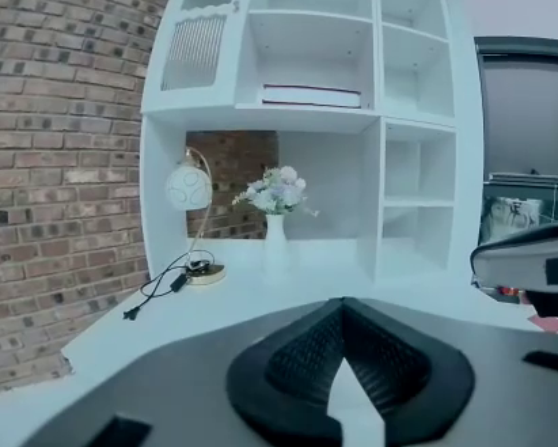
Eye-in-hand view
the spot at pixel 353,173 vs the spot at pixel 428,340 nearer: the spot at pixel 428,340
the spot at pixel 402,143 depth: 67.4 centimeters
straight-line distance the spot at pixel 280,41 to the spot at pixel 353,173: 67.9 centimeters
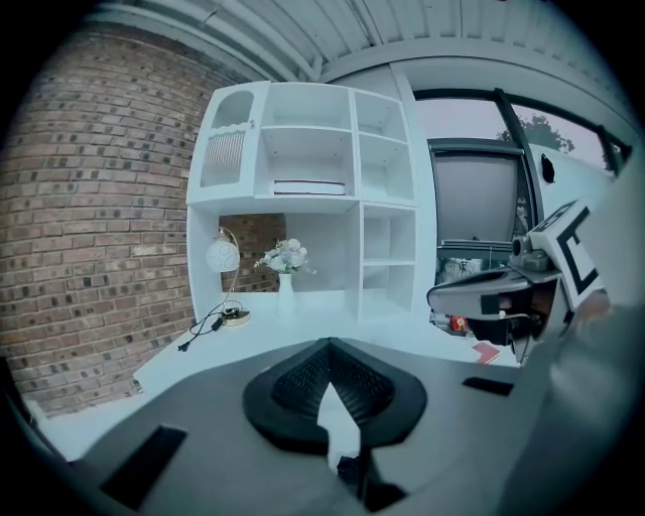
the spot at pixel 264,378 vs the spot at pixel 328,347 nearer: the spot at pixel 264,378
the spot at pixel 233,309 depth: 60.7 centimeters
straight-line distance the spot at pixel 384,250 to the spot at pixel 330,340: 82.0 centimeters
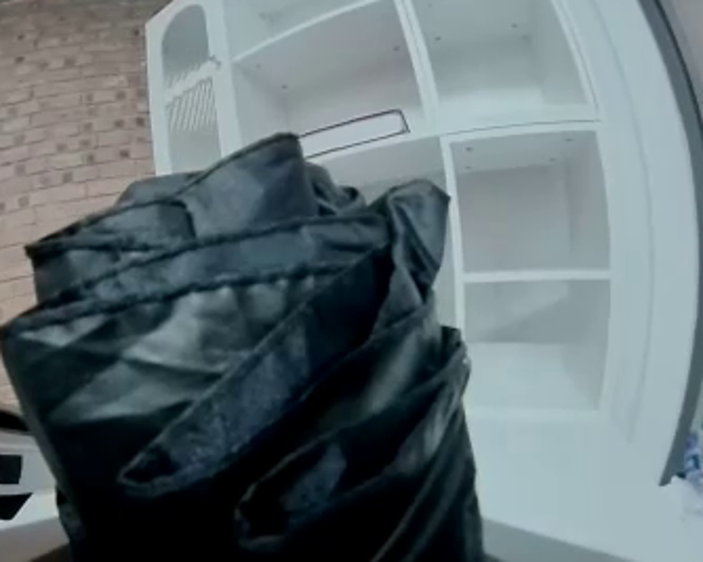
the spot at pixel 158,241 vs the spot at pixel 245,106 nearer: the spot at pixel 158,241
the spot at pixel 339,85 depth: 84.7 centimeters
straight-line distance the spot at pixel 339,85 to the spot at pixel 201,266: 93.7 centimeters
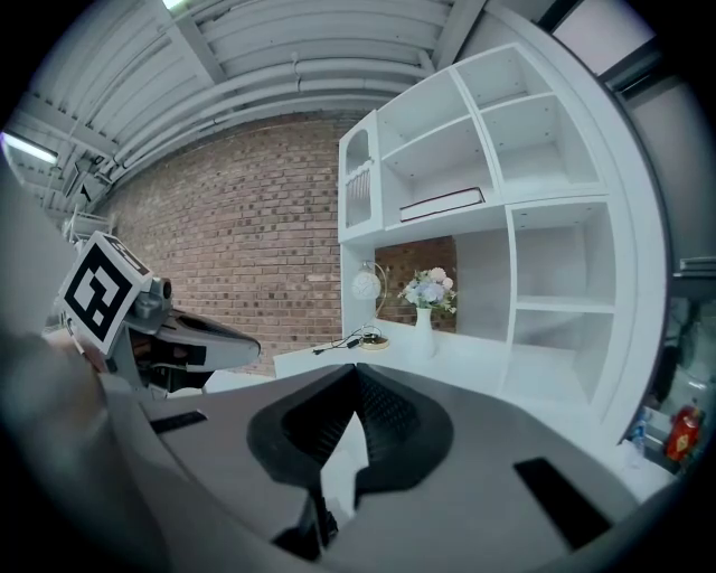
the spot at pixel 394,175 vs the spot at pixel 314,165 nearer: the spot at pixel 394,175
the spot at pixel 420,276 depth: 63.0 centimeters
straight-line distance the spot at pixel 313,292 to the spot at pixel 488,353: 98.6 centimeters
